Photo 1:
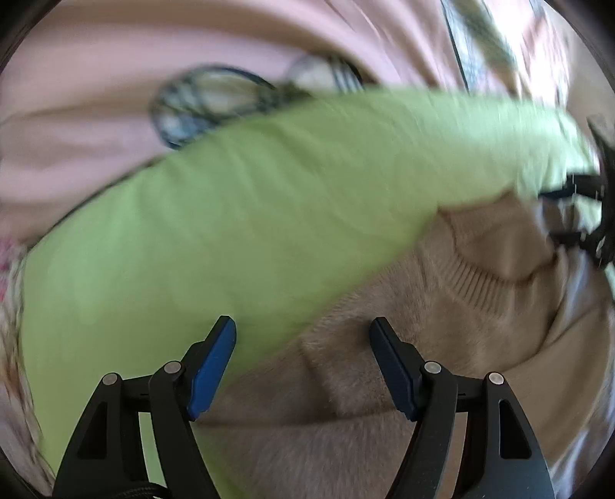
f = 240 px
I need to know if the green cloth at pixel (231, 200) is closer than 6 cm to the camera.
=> No
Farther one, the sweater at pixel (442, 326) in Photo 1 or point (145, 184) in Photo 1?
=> That's point (145, 184) in Photo 1.
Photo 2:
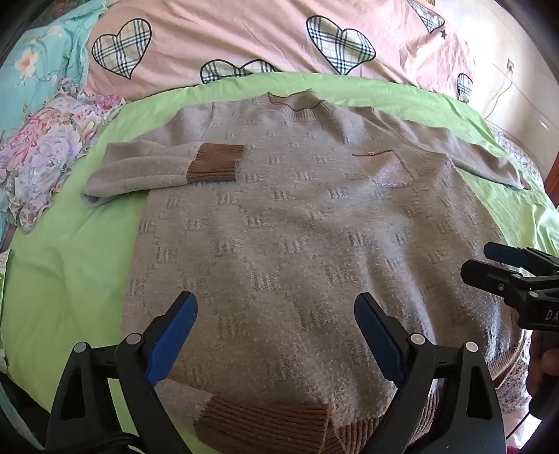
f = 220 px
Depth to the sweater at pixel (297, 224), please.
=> It's 22.1 cm away.
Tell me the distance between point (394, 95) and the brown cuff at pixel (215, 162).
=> It comes to 54.8 cm.
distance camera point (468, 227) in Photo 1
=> Approximately 14.0 cm.
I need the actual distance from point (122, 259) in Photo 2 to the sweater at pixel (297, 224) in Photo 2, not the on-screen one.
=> Roughly 19.9 cm in a straight line.
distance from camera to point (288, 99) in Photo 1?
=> Close to 15.5 cm.
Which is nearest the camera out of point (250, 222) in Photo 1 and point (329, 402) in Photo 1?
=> It's point (329, 402) in Photo 1.
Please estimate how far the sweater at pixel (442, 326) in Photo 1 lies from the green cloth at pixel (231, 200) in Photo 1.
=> 15.5 cm
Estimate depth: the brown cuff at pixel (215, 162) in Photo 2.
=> Around 26.5 cm.
